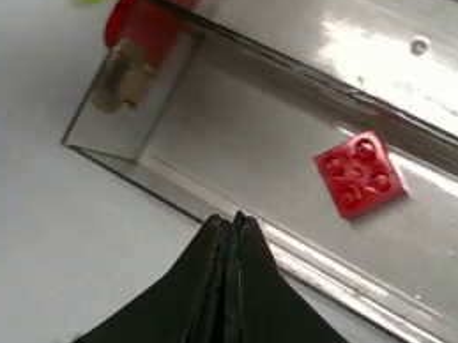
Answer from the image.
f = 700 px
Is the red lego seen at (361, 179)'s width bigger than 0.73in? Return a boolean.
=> true
